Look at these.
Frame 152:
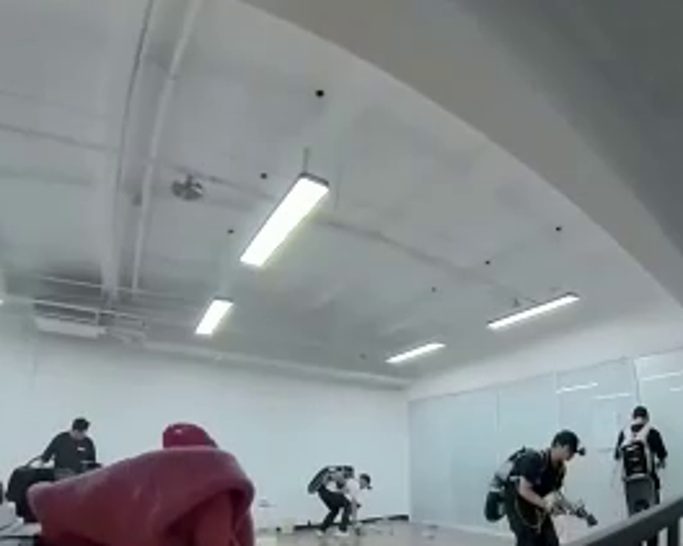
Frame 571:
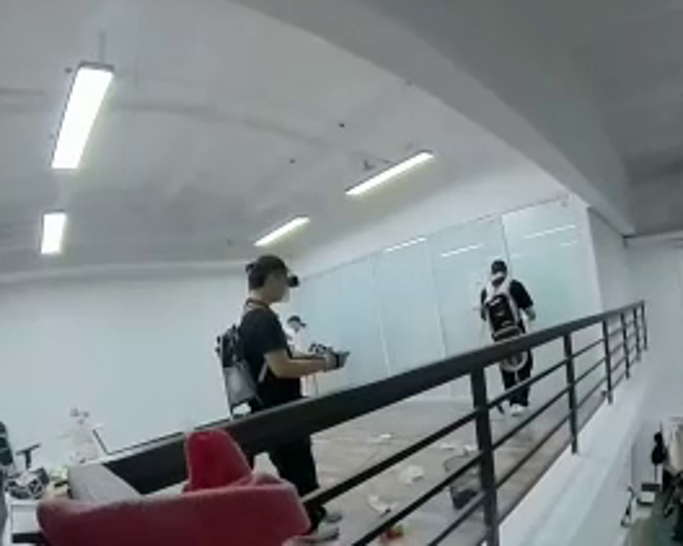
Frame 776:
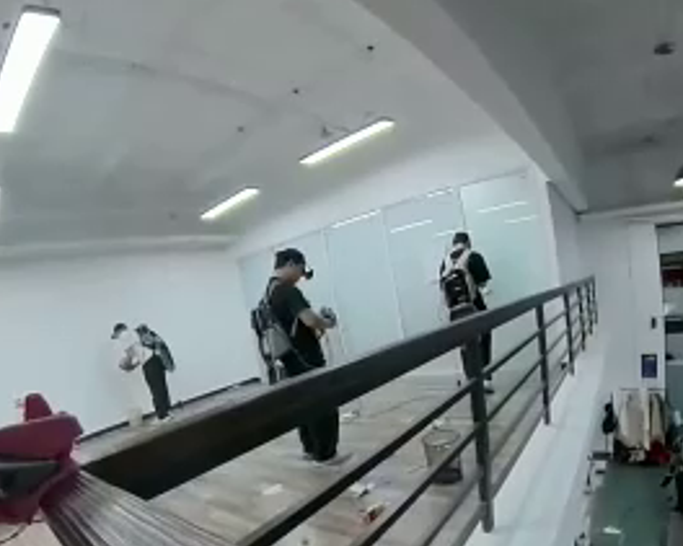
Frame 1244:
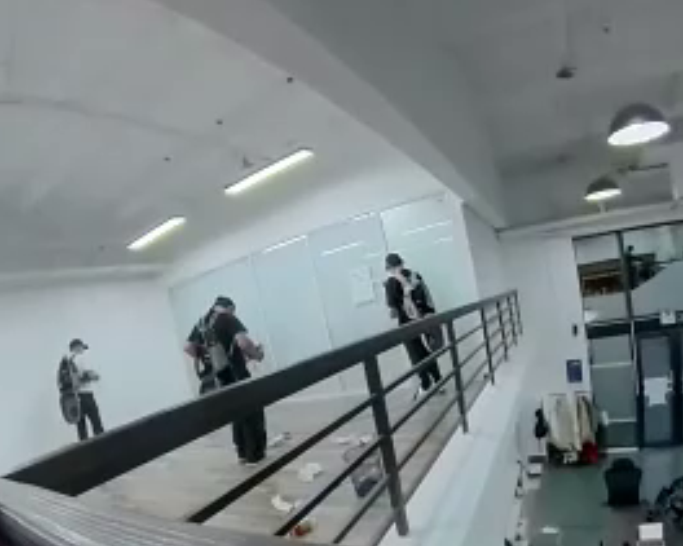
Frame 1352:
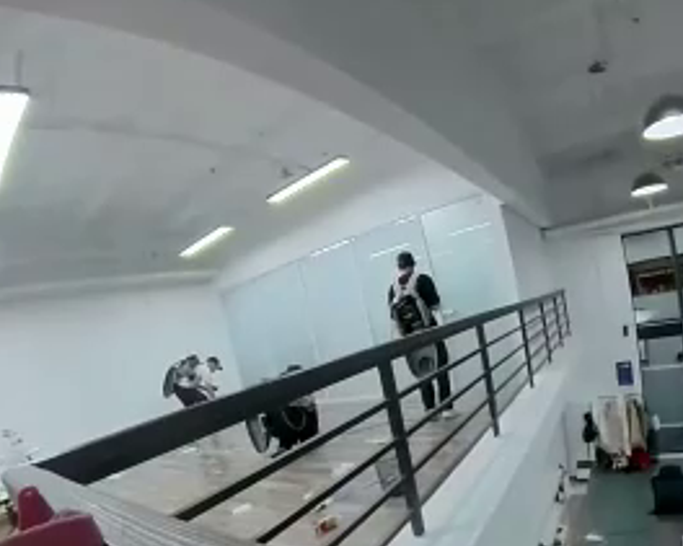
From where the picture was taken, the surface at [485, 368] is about 2.48 m away.
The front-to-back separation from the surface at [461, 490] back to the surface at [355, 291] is 3.78 m.
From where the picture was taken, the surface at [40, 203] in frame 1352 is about 4.57 m away.
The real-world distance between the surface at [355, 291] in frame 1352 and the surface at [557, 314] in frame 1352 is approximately 3.17 m.
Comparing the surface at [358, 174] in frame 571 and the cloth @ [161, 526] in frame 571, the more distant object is the surface at [358, 174] in frame 571.
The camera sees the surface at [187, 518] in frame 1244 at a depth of 0.68 m.
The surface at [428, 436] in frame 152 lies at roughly 6.28 m from the camera.
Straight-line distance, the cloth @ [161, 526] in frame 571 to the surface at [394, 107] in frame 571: 4.84 m.
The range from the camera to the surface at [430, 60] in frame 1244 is 3.17 m.
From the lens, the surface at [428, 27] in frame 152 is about 0.88 m away.
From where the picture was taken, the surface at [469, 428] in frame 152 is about 5.62 m away.
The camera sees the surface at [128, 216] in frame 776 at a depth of 5.68 m.
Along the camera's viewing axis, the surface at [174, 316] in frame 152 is 5.55 m out.
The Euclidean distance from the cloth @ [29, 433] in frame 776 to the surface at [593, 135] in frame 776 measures 6.88 m.
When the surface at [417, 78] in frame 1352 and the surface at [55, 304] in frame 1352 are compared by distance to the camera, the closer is the surface at [417, 78] in frame 1352.
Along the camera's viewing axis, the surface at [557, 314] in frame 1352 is 5.56 m out.
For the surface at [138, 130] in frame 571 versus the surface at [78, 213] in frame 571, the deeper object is the surface at [78, 213] in frame 571.
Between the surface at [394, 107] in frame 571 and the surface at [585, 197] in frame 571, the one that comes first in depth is the surface at [585, 197] in frame 571.
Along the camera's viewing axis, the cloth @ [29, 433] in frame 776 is 0.32 m out.
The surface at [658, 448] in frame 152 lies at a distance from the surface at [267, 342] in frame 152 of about 5.63 m.
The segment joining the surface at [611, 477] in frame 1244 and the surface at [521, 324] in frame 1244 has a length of 3.39 m.
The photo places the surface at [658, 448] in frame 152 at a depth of 3.15 m.
